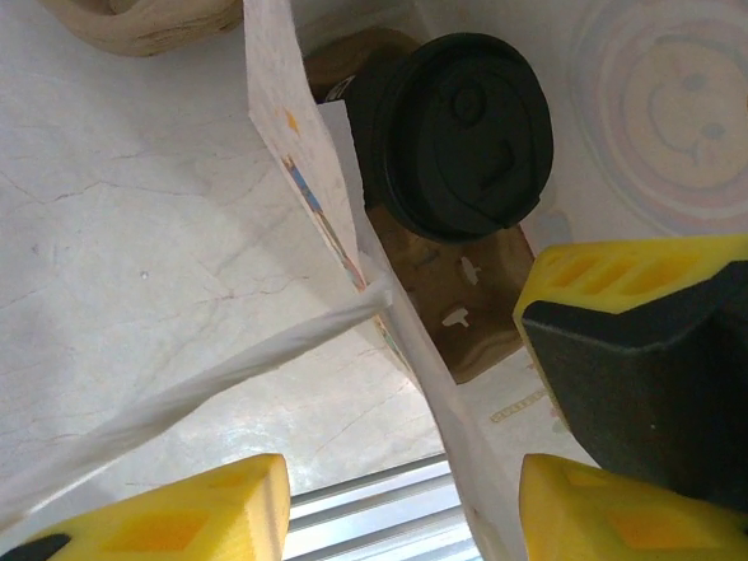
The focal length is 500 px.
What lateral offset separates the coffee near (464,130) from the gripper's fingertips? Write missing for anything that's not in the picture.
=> Probably 2.6 centimeters to the right.
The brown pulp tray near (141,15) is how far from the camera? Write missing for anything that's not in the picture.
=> The depth is 23.0 centimeters.
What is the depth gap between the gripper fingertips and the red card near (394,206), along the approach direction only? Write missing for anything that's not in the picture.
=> missing
